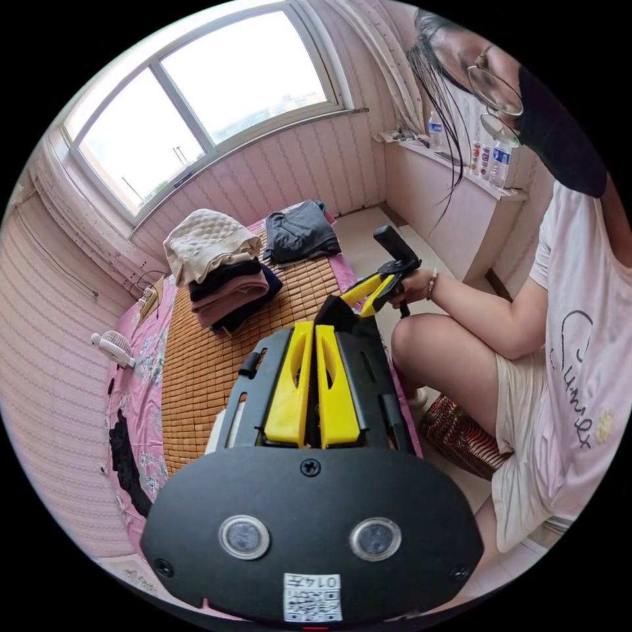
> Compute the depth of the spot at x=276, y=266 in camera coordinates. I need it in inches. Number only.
28.7
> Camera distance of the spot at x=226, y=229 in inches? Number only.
21.0
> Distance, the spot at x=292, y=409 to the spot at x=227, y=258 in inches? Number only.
21.8
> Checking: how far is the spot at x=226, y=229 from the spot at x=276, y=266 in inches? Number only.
10.0
